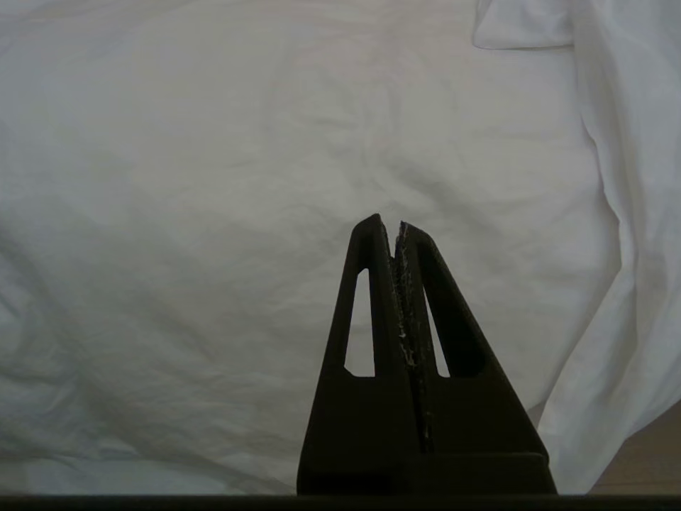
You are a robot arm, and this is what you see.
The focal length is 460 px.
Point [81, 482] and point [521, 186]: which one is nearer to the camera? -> point [521, 186]
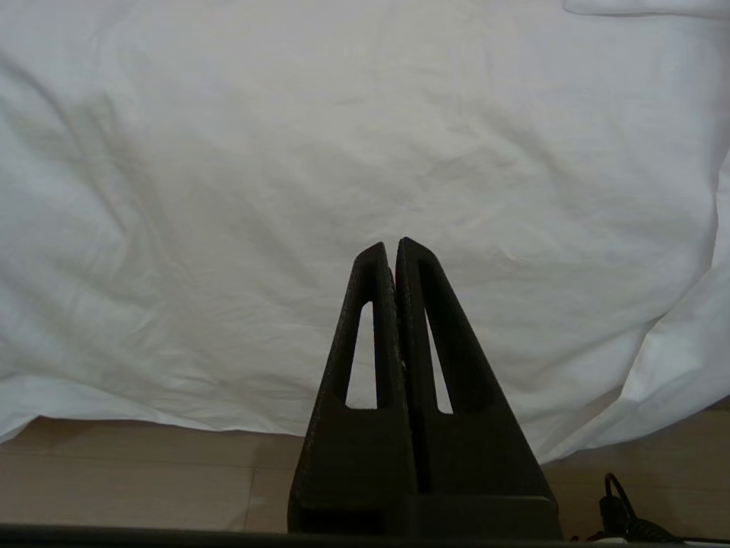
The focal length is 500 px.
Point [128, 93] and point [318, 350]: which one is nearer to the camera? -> point [128, 93]
